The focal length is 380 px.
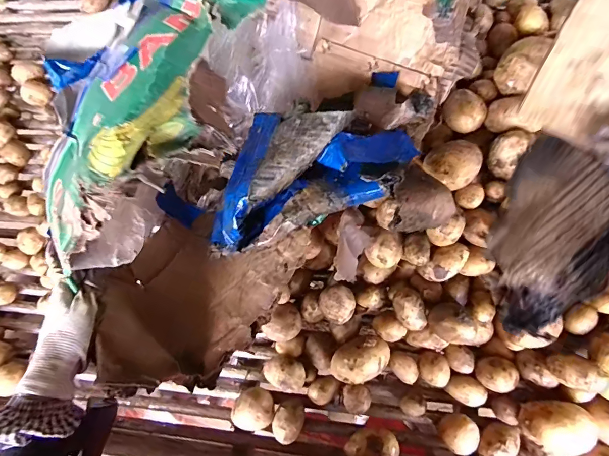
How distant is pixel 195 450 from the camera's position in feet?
1.78

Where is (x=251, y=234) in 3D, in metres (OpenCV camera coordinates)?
(-0.062, 0.008, 0.444)

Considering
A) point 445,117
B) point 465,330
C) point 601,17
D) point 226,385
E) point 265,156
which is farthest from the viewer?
point 226,385

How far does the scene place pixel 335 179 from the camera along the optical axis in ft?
1.36

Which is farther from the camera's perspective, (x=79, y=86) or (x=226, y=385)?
(x=226, y=385)

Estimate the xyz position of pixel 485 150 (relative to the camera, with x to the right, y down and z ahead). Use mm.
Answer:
(244, -105, 509)

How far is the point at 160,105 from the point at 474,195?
383 millimetres

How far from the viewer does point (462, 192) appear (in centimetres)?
48.9

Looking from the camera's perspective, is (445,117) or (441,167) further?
(445,117)

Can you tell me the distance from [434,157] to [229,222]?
0.866 ft

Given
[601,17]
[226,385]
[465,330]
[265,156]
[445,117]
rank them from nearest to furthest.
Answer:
[601,17] → [265,156] → [465,330] → [445,117] → [226,385]

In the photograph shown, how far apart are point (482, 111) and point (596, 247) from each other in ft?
0.87

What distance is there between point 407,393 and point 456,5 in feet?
1.57

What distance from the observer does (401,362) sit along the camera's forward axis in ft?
1.71

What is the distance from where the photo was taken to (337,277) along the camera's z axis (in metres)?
0.48

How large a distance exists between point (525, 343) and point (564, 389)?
0.09 m

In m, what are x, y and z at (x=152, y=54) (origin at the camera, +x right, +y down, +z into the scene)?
(-0.136, -0.155, 0.337)

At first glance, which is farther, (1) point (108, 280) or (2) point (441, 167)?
(1) point (108, 280)

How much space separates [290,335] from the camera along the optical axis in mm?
522

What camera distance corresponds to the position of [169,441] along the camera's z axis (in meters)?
0.54

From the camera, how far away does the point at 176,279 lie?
539mm

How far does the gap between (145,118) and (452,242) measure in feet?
1.22

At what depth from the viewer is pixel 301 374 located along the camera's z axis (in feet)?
1.68
